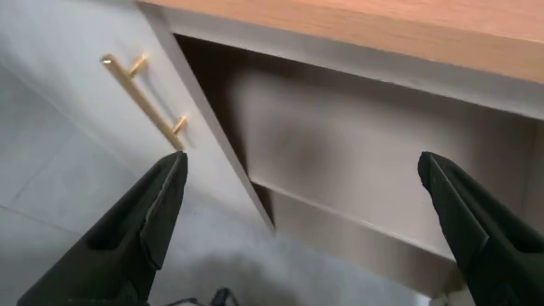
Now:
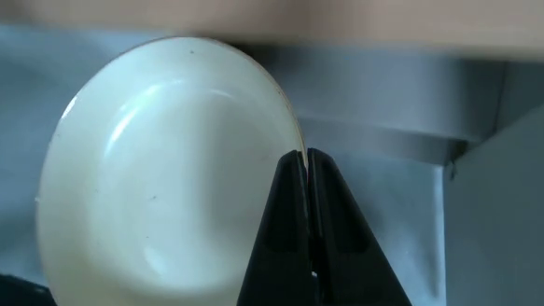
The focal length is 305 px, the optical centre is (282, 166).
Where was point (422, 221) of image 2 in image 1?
out of view
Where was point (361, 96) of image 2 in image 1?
[361, 189]
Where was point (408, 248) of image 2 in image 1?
out of view
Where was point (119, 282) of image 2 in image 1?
out of view
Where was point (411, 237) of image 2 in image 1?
out of view
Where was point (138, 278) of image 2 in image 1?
out of view
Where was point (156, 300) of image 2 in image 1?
out of view
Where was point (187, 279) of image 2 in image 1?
out of view
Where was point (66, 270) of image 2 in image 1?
out of view
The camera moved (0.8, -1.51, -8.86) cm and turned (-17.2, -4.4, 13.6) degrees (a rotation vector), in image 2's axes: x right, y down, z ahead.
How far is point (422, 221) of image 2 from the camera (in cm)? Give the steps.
Same point in image 1: out of view, so can't triangulate
Depth by eye ~ 86.2 cm
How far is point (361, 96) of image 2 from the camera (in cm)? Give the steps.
Same point in image 1: (361, 189)
Lens distortion: small
Corrected for the turn = (361, 189) rotated by (17.2, 4.4, -13.6) degrees = (382, 73)
Disparity in y = 73 - 96 = -23 px
Pixels from centre = 73 - 166 = -93 px
Depth = (focal length * move down - pixels from centre * move ahead) / disparity = (305 * (-1.51) - (-93) * (-8.86)) / (-23) = (-460.55 - 823.98) / (-23) = -1284.53 / (-23) = 55.8 cm
